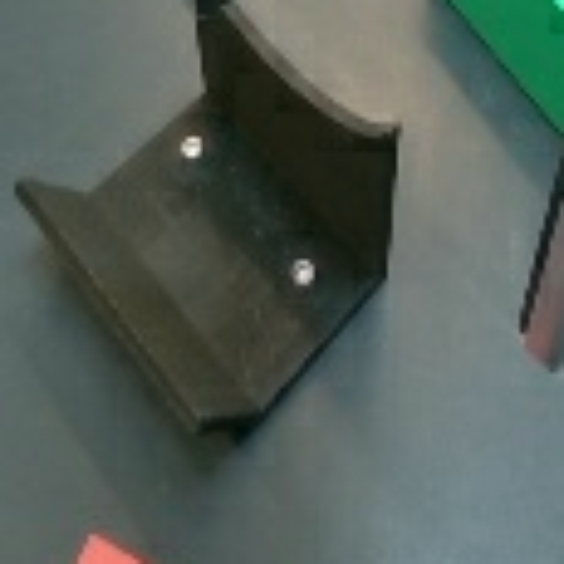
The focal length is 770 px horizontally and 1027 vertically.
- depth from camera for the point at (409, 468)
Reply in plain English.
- The point at (409, 468) lies at roughly 30.3 cm from the camera.
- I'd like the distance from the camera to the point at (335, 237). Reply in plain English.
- The point at (335, 237) appears at a camera distance of 34.3 cm.
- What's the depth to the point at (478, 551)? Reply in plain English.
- Relative to the camera, the point at (478, 551) sits at a depth of 28.8 cm.
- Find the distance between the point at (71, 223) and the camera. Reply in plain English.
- The z-distance from the camera to the point at (71, 223) is 32.8 cm.
